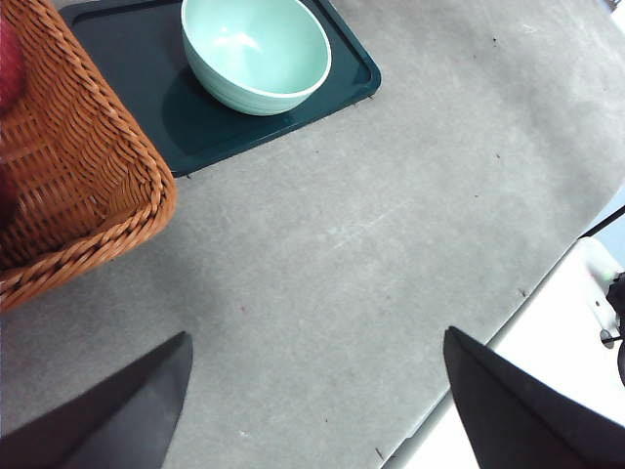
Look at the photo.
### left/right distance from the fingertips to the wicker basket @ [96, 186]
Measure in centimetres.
Left: 14.8 centimetres.

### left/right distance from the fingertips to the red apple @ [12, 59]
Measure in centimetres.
Left: 17.8 centimetres.

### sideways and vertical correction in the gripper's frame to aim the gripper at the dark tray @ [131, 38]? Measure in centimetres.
Left: 15.6 centimetres and up: 9.4 centimetres.

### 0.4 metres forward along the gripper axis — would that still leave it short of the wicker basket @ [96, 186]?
No.

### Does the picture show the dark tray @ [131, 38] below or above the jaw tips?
Above.

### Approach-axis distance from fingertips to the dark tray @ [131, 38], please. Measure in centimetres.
~29.6 centimetres.

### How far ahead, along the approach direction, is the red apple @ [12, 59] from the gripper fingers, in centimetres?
~16.9 centimetres.

